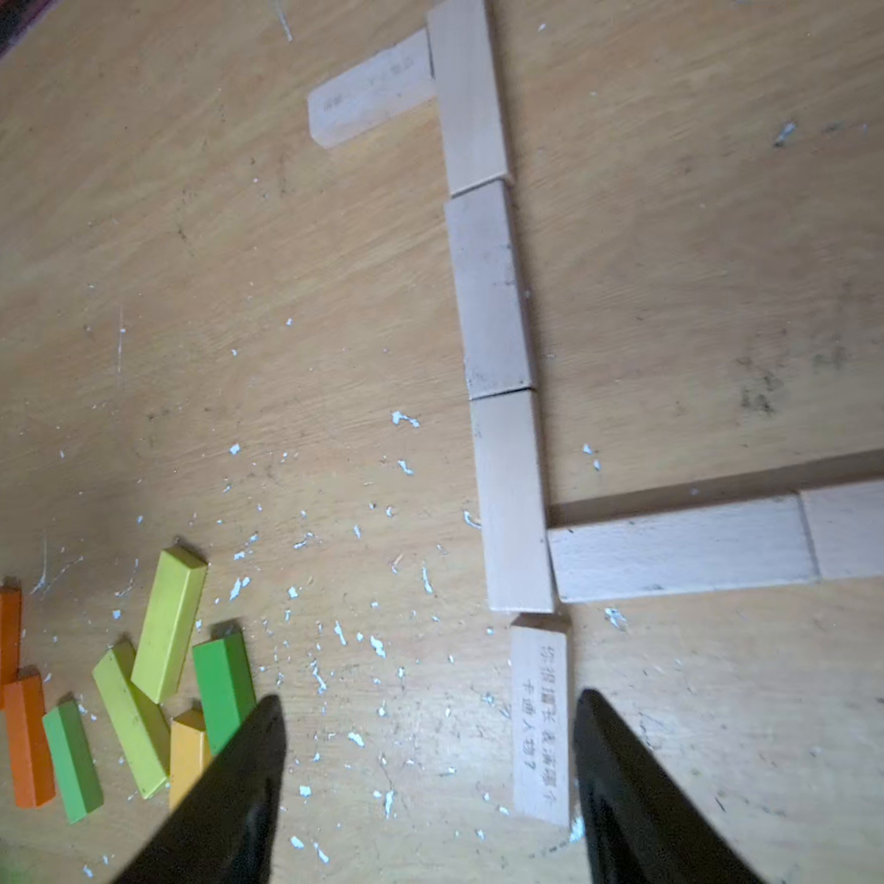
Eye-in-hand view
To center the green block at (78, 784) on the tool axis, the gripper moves 24 cm left and 28 cm down.
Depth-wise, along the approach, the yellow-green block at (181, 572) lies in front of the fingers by 18 cm.
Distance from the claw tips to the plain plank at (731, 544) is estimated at 14 cm.
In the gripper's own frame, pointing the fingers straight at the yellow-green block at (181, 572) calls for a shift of 15 cm left and 12 cm down.
